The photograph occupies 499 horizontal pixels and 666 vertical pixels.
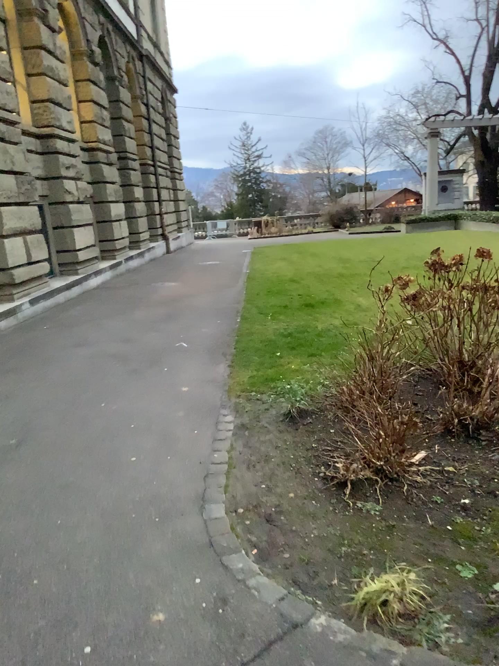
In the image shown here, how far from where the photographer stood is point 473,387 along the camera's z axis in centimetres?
370

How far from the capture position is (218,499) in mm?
3004

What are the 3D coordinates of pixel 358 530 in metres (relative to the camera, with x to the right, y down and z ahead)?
(0.52, 0.96, 2.59)

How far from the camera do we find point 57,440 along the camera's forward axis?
3928 millimetres

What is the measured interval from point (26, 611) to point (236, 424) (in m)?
2.04

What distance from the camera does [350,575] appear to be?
2.31m

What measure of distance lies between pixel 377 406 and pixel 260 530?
42.9 inches

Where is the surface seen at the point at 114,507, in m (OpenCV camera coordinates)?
(-0.72, 0.98, 2.98)

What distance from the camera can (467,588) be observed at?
217 cm

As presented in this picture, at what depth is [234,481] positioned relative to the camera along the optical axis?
3.20m

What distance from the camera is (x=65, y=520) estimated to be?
289 centimetres

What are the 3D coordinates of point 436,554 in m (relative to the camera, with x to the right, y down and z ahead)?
(0.81, 0.98, 2.38)

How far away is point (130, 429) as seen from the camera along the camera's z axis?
13.3 feet

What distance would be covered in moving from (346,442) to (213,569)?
1268 millimetres

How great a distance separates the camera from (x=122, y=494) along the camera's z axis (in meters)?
3.11

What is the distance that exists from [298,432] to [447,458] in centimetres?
100

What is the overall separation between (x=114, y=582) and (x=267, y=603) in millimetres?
675
